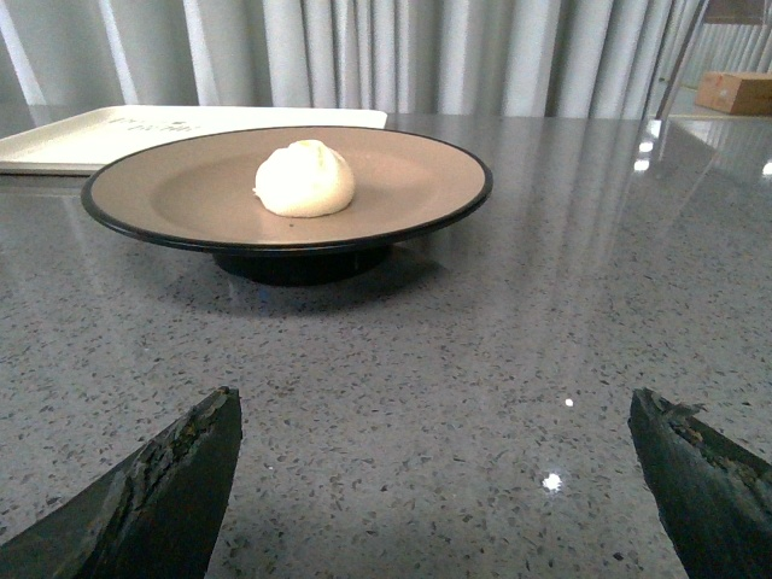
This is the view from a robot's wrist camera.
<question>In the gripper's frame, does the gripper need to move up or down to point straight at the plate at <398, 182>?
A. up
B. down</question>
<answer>B</answer>
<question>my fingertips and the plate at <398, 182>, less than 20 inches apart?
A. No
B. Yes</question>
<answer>B</answer>
